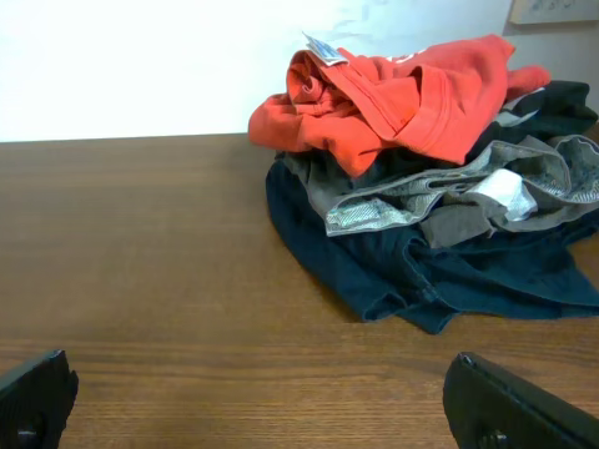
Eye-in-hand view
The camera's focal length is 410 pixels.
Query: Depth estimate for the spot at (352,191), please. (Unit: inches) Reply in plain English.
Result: Its depth is about 12.8 inches.
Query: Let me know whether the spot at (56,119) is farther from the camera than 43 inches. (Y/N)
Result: N.
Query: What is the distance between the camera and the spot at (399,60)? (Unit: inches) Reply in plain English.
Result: 16.7 inches.
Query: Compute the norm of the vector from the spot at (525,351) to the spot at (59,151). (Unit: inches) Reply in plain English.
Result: Estimated: 23.5 inches.
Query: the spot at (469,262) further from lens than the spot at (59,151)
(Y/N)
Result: N.
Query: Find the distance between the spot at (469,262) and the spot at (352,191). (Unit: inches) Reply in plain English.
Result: 4.2 inches
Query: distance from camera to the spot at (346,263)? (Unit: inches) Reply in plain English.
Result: Its depth is about 13.3 inches.
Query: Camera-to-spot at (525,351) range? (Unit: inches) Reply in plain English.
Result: Looks like 11.9 inches.
